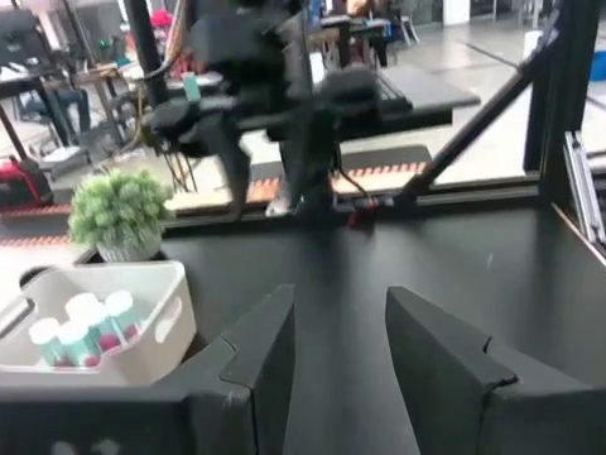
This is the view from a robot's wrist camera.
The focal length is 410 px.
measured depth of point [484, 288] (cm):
46
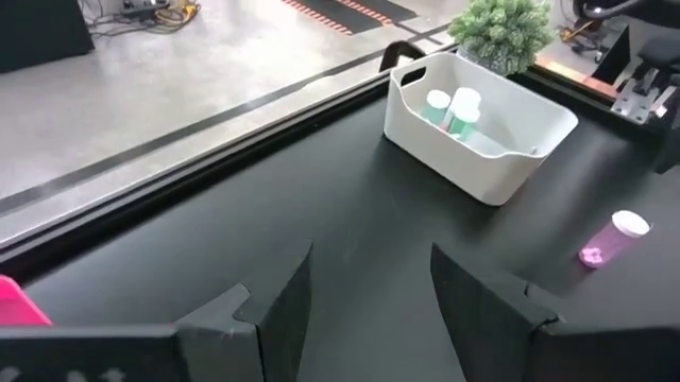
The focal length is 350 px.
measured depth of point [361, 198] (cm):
37
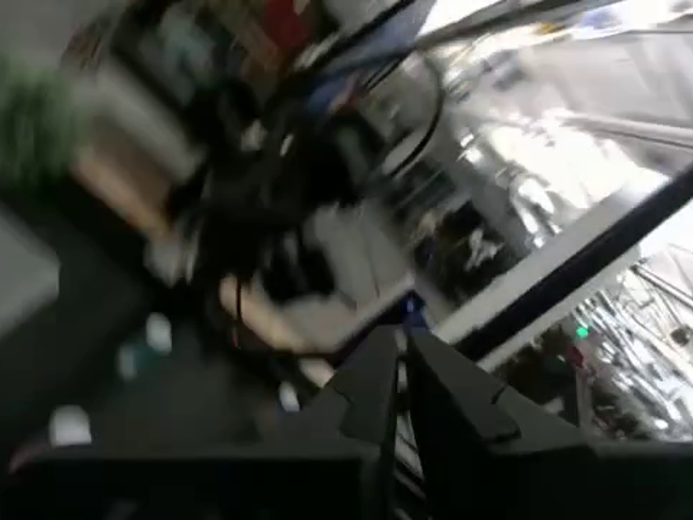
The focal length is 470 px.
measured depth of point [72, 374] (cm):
44
